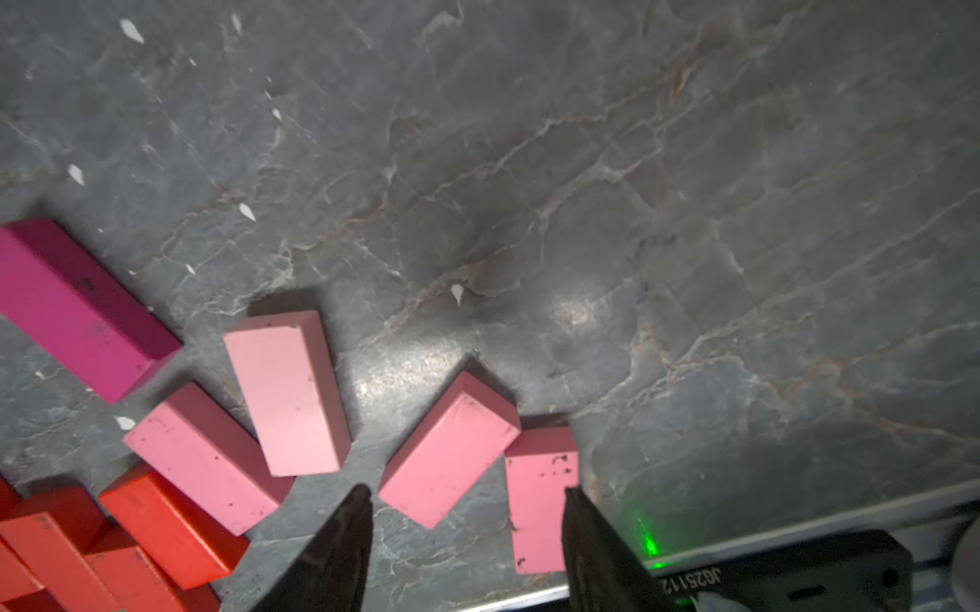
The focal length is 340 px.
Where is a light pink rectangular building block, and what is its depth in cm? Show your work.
Pixel: (542, 453)
Edge pixels: (539, 428), (549, 571)
Apparent size = √((549 − 539)² + (571 − 428)²) = 143 px
Real size ≈ 6.0 cm
Depth = focal length × real size / apparent size = 340 × 6.0 / 143 = 14.3 cm
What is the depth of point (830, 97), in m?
0.106
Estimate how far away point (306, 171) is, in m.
0.117
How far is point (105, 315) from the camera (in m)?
0.121
